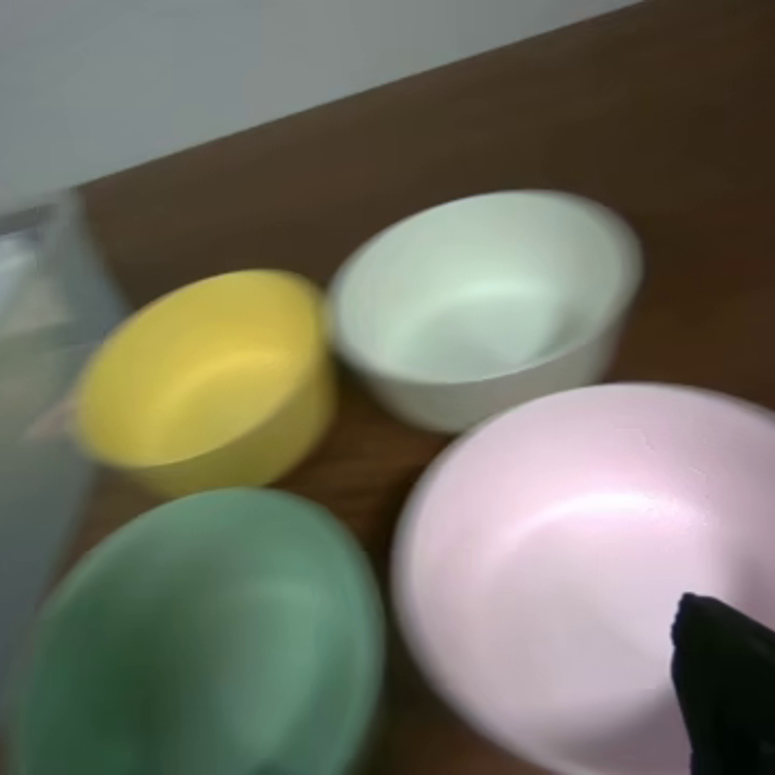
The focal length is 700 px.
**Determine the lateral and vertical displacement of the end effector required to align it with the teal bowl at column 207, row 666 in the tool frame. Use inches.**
Left: 1.4 inches; down: 5.1 inches.

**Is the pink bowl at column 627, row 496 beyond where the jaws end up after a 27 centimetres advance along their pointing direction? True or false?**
False.

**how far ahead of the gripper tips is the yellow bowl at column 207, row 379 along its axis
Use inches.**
Roughly 10.4 inches.

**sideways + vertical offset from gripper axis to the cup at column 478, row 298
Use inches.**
Right: 3.3 inches; down: 1.2 inches.

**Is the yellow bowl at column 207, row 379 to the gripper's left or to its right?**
Left.

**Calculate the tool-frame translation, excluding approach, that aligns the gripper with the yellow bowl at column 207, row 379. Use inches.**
Left: 2.1 inches; down: 3.1 inches.

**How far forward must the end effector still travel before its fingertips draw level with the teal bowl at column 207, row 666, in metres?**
Roughly 0.118 metres.

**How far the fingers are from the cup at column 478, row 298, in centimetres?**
Roughly 27.1 centimetres.

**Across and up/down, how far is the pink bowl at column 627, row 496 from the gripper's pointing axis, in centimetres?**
Right: 10.9 centimetres; down: 6.1 centimetres.

